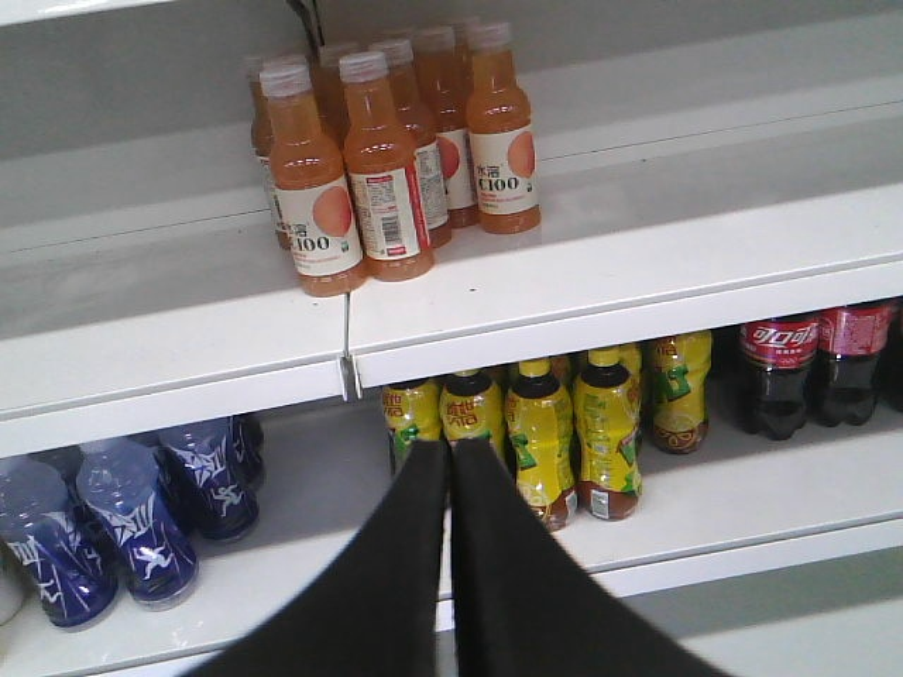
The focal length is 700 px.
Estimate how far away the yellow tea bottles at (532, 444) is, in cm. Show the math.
Real size ≈ 6.1 cm
Edge pixels: (511, 446), (572, 442)
Size in the image = √((572 - 511)² + (446 - 442)²) = 61 px
Distance = focal length · real size / size in the image = 700 · 6.1 / 61 = 70.0 cm
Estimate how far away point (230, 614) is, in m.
0.718
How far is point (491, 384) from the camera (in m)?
0.702
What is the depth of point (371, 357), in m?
0.551
